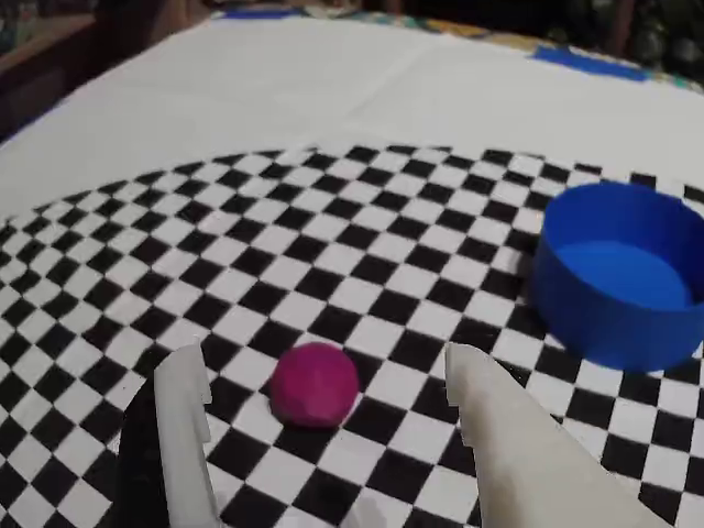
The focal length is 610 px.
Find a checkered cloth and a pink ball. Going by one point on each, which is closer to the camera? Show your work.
Checkered cloth: at (389, 252), depth ≈ 31.5 cm
Pink ball: at (314, 385), depth ≈ 21.2 cm
Depths: 21.2 < 31.5
Closer: pink ball
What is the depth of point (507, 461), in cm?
8.1
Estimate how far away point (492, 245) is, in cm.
32.2
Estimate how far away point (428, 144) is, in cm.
40.7
